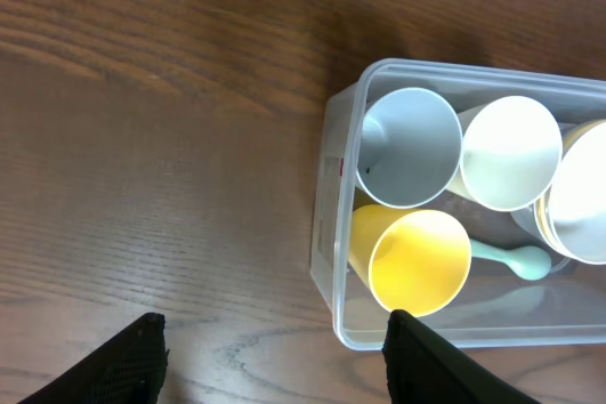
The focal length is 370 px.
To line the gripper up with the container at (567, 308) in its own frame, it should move 28 centimeters to the right and 17 centimeters down.
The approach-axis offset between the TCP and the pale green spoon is 23 centimeters.
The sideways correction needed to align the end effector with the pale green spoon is 26 centimeters to the right.
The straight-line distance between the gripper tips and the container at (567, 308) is 38 centimeters.
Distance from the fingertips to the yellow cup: 24 centimeters.
